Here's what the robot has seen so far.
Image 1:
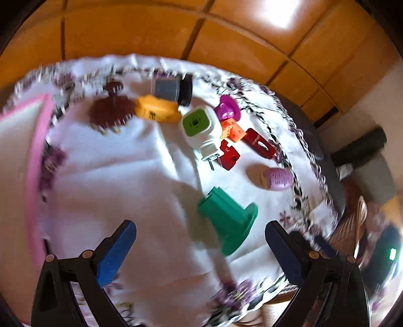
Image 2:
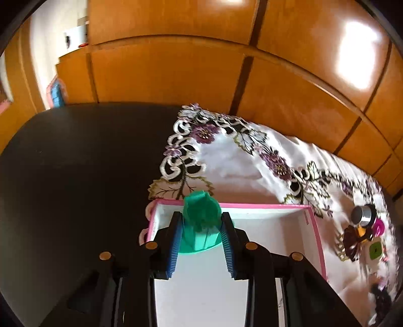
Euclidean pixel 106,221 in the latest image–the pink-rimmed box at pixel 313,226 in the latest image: 25cm
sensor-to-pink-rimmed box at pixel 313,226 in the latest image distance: 14cm
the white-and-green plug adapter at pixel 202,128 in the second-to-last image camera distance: 19cm
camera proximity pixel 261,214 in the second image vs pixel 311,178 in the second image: pixel 261,214 in the second image
